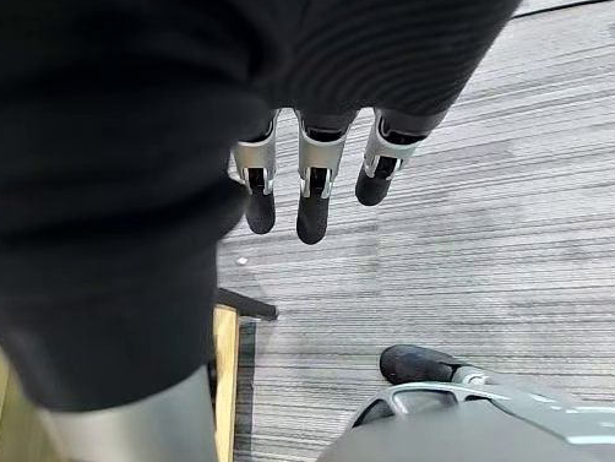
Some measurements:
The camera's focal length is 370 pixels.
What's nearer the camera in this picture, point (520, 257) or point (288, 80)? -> point (288, 80)
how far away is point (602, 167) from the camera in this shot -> approx. 21.2 inches
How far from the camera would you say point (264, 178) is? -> approx. 5.7 inches
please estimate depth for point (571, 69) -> approx. 23.4 inches
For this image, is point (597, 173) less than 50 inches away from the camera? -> yes
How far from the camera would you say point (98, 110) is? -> approx. 1.6 inches
